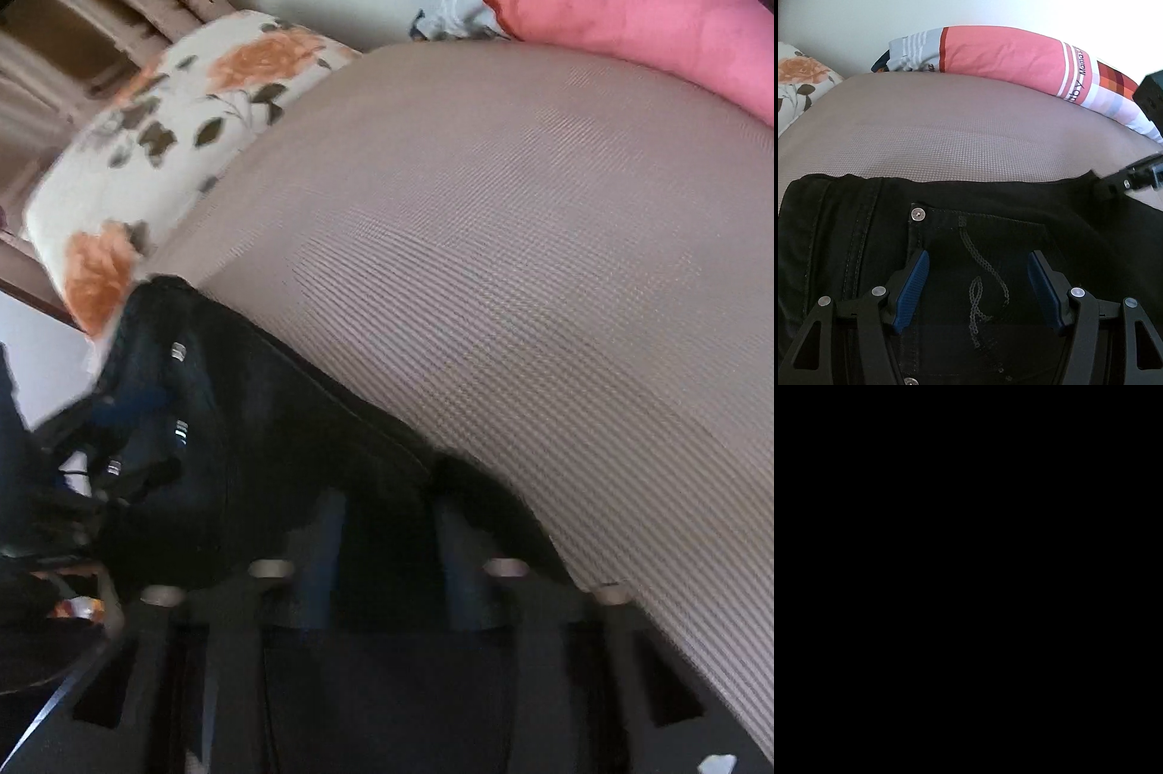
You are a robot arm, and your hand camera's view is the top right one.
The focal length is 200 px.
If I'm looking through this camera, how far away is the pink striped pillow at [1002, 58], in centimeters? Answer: around 37.3 centimeters
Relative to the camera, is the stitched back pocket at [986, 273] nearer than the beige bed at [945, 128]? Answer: yes
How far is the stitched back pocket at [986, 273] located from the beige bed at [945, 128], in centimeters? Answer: around 19.3 centimeters
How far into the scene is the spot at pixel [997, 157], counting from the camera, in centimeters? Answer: around 22.4 centimeters
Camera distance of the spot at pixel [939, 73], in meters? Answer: around 0.407 meters
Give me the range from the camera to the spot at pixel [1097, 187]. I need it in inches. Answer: around 6.8 inches
